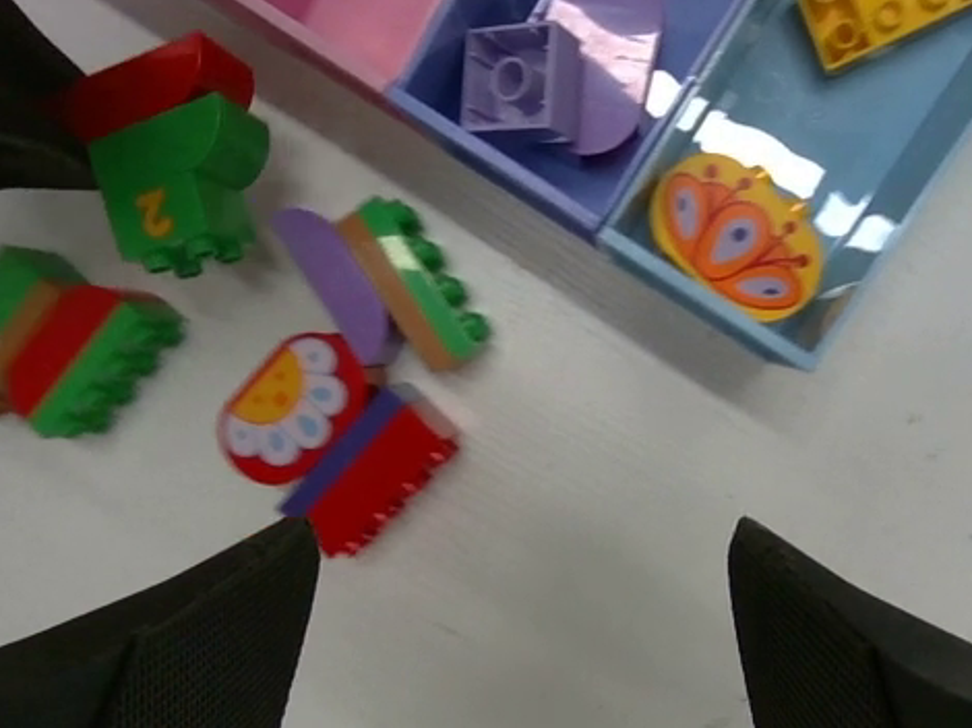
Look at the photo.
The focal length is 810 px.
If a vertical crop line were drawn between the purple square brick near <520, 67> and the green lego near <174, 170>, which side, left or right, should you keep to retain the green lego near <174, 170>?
Left
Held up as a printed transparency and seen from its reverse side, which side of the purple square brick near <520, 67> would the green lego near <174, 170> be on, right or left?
Right
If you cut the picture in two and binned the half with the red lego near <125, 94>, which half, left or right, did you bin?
Left
